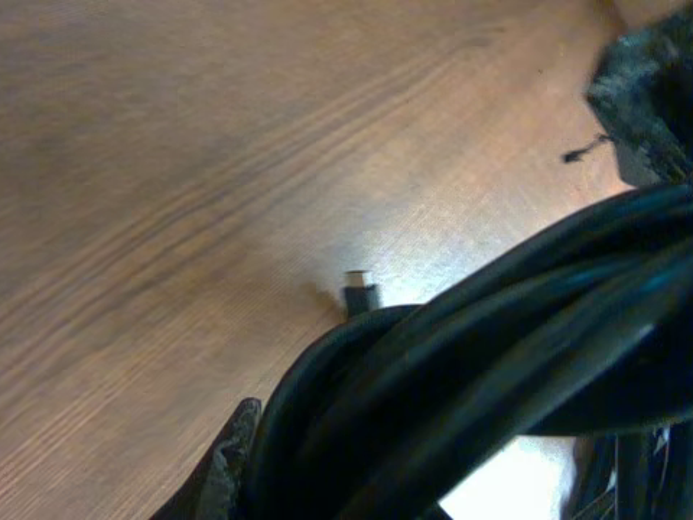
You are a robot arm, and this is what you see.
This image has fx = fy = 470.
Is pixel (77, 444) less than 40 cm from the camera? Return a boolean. True
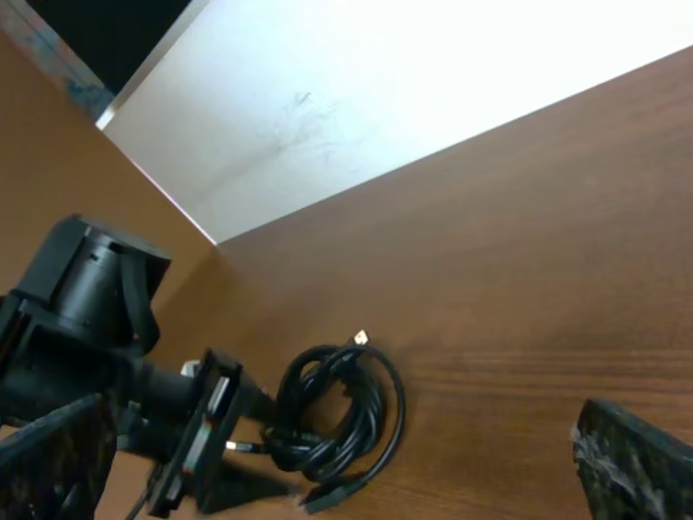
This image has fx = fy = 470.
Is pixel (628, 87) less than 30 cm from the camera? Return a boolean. False
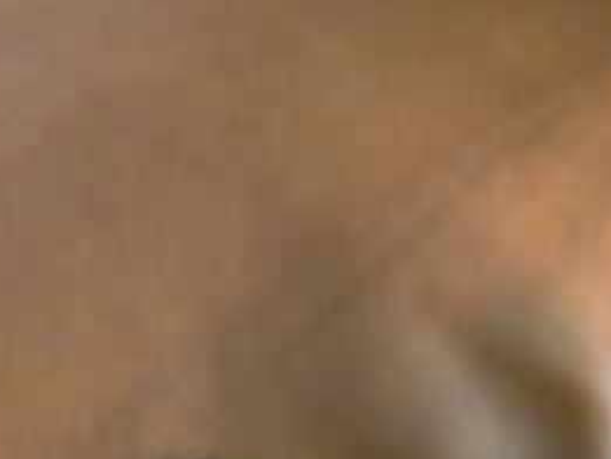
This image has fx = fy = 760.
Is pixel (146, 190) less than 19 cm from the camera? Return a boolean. False
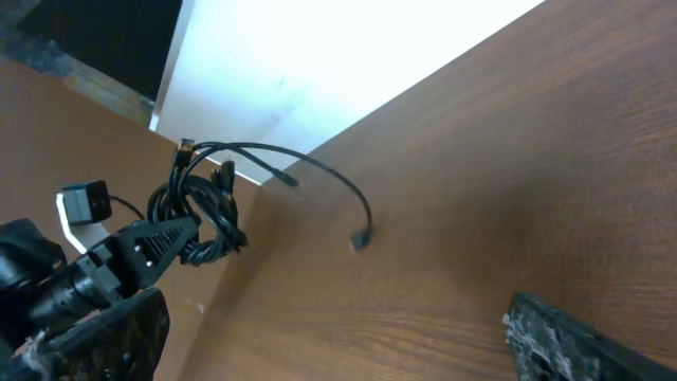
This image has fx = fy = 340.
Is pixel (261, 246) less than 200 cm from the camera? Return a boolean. True
